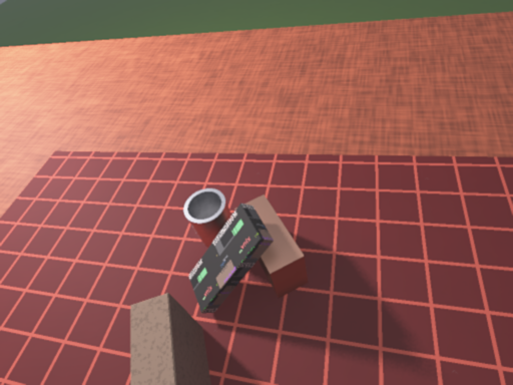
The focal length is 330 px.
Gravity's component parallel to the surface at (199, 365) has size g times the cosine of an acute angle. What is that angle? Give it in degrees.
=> 0
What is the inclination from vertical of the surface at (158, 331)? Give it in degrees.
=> 90
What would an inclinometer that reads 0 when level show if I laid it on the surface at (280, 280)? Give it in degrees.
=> 90
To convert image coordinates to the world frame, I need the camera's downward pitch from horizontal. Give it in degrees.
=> 49
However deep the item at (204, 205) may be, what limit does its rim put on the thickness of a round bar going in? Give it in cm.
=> 3.3
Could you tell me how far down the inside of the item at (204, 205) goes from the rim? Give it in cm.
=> 4.5
